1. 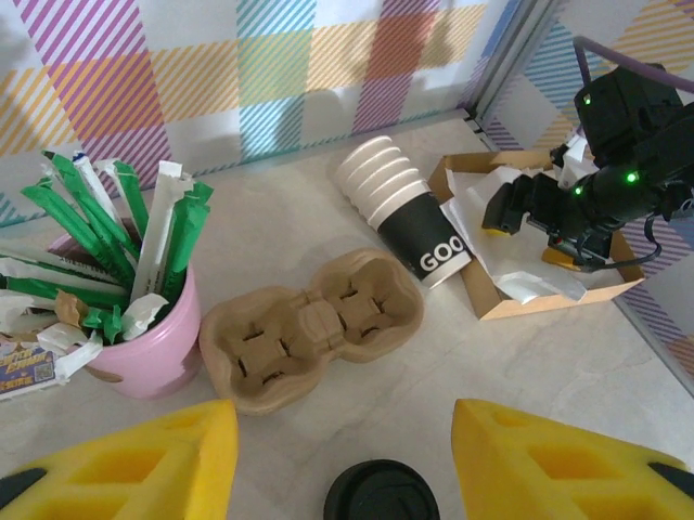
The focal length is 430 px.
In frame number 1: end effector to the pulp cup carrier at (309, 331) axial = 10 inches
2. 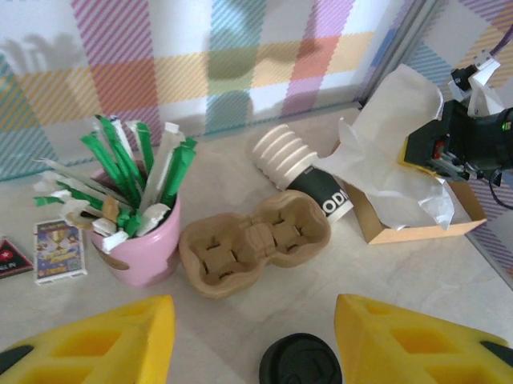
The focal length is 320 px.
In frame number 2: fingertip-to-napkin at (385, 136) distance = 15 inches
